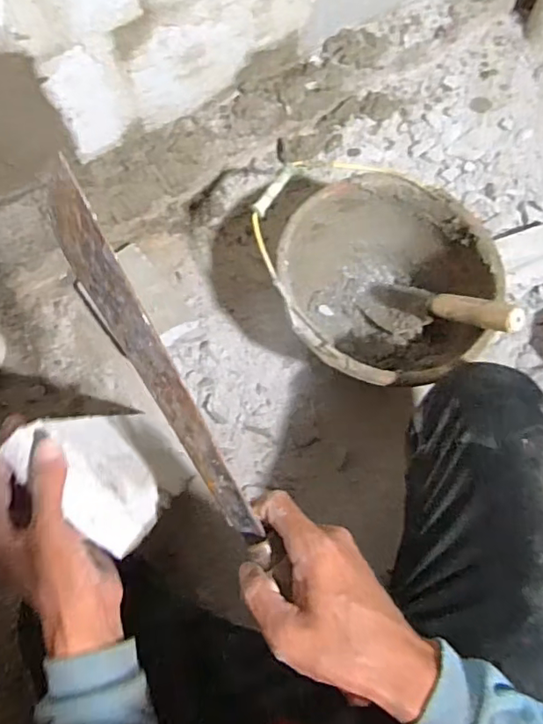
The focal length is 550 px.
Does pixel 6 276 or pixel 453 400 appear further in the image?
pixel 6 276

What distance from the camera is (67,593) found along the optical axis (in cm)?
36.4

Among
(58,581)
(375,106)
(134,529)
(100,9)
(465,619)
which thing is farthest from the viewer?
(375,106)

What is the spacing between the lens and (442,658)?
33.3 centimetres

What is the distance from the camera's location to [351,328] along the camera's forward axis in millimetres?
841

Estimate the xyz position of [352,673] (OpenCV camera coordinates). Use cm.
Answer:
(4.7, 18.1, 32.0)

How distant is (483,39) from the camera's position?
101.3cm

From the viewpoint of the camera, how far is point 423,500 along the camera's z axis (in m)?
0.54

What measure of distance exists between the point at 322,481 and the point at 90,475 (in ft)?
1.57

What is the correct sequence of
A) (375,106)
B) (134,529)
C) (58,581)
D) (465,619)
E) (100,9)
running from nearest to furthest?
(58,581)
(134,529)
(465,619)
(100,9)
(375,106)

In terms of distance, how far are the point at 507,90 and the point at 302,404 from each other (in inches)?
26.91

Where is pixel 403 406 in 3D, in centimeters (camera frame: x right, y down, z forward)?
(20.0, 6.7, 83.0)

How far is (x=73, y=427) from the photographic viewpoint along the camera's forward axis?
18.00 inches

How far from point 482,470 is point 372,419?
1.082ft

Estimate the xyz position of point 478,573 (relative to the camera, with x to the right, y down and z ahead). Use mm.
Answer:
(184, 188, 488)

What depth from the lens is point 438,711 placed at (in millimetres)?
312

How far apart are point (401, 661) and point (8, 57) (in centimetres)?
73.5

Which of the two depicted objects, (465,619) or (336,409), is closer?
(465,619)

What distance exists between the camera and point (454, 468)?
52.7cm

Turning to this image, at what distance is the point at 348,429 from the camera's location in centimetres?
83.9

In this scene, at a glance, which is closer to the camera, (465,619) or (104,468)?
(104,468)

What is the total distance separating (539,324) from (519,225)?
16.7cm

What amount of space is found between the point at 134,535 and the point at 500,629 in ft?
1.04
